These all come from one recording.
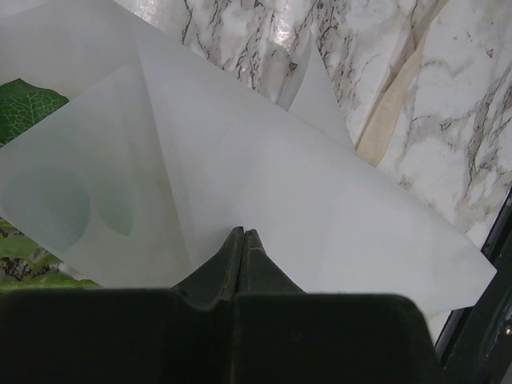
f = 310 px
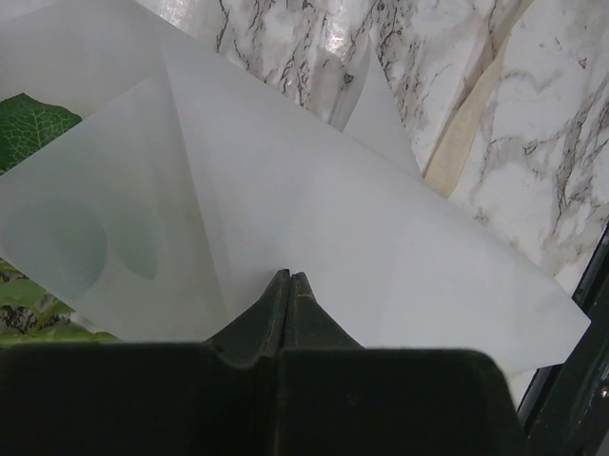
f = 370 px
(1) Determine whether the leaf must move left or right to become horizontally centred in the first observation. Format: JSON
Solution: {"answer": "right"}
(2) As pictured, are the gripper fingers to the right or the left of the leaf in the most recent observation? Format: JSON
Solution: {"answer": "right"}
